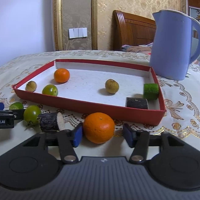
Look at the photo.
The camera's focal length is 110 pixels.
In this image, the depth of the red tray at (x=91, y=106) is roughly 18 centimetres.
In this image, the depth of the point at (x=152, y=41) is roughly 133 centimetres.
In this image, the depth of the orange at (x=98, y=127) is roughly 12 centimetres.
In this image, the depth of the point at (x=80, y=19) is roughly 83 centimetres.
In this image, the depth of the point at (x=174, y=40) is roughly 26 centimetres.
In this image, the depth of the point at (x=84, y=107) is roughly 18 centimetres.
